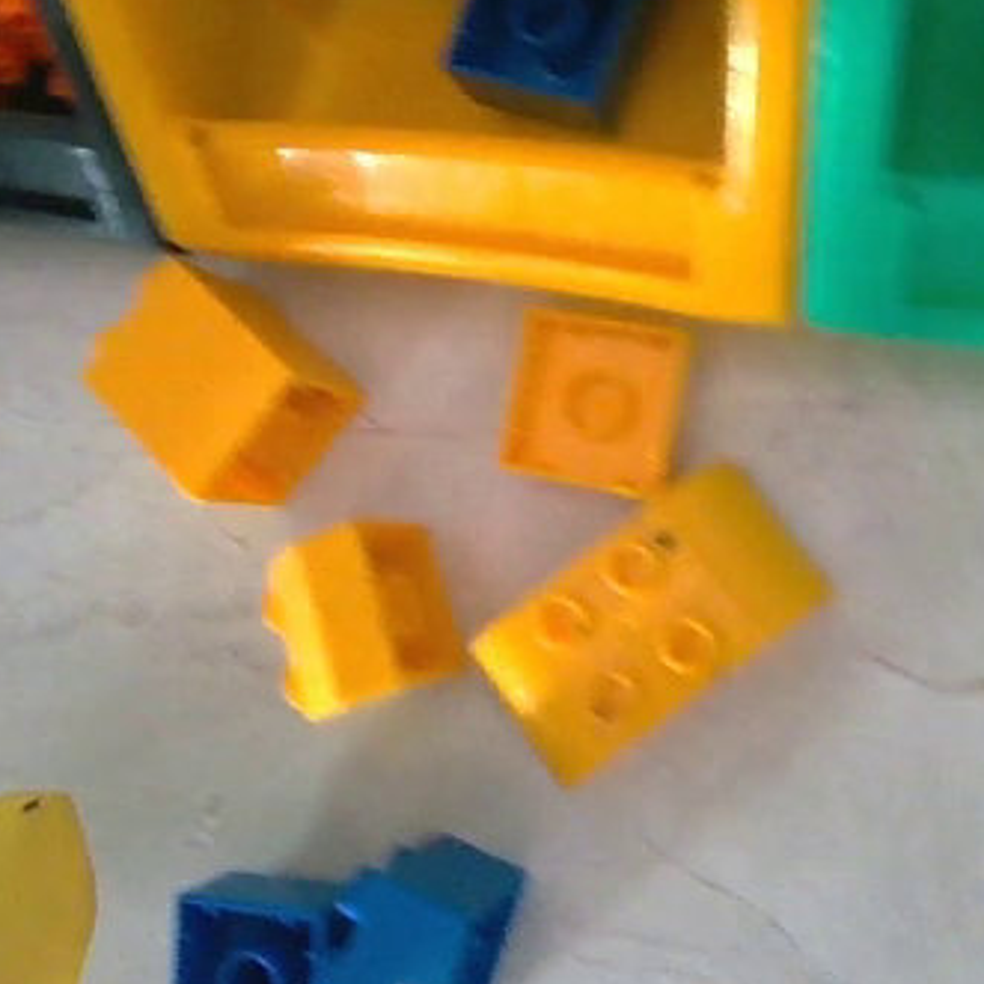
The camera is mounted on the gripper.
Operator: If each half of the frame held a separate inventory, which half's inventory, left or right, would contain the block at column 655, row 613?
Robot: Right
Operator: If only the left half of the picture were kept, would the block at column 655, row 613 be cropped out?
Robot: Yes
